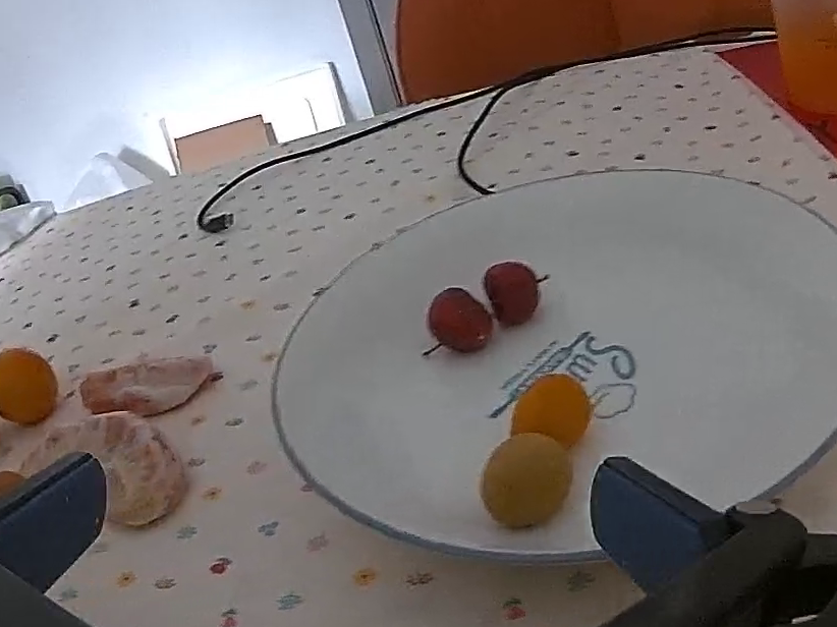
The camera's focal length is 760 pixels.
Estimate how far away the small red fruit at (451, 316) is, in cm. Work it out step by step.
Actual span ≈ 2.6 cm
Opposite edges: (434, 299), (482, 347)
Span in the image = √((482 − 434)² + (347 − 299)²) = 68 px
Distance = focal length × actual span / span in the image = 760 × 2.6 / 68 = 29.1 cm
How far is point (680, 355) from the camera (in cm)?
25.2
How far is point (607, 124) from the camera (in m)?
0.465
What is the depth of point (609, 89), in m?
0.516
